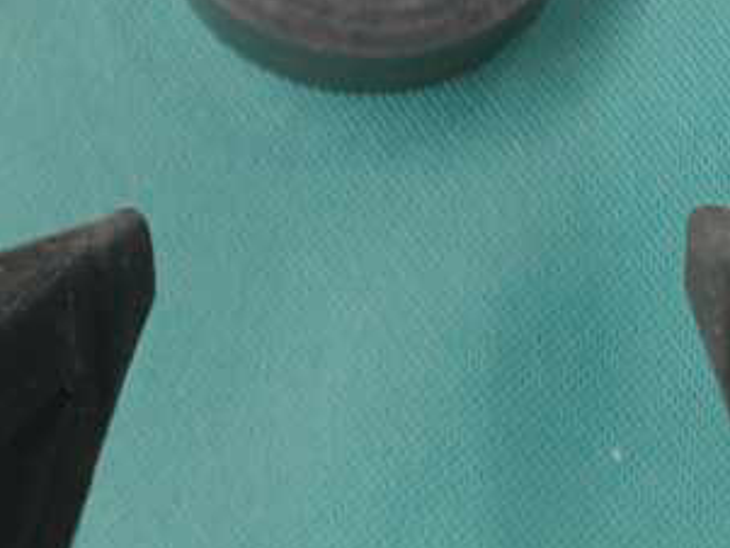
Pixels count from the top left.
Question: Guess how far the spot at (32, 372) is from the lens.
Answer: About 12.4 cm from the camera.

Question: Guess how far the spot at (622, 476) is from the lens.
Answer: About 23.7 cm from the camera.

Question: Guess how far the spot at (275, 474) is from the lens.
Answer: About 23.4 cm from the camera.

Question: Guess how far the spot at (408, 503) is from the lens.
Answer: About 23.4 cm from the camera.

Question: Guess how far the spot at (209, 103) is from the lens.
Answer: About 24.7 cm from the camera.

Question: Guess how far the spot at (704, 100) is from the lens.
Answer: About 25.0 cm from the camera.

